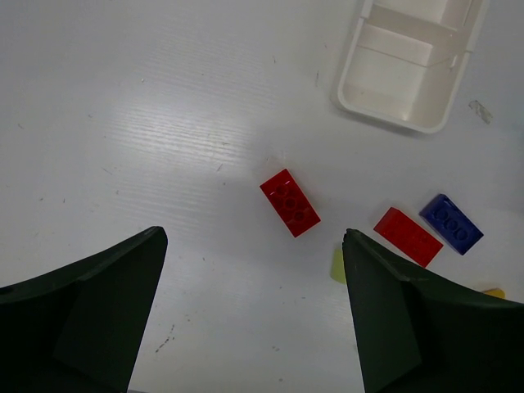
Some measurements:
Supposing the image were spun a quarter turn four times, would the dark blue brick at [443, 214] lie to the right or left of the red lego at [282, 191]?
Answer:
right
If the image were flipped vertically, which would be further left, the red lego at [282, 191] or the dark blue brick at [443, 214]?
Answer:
the red lego
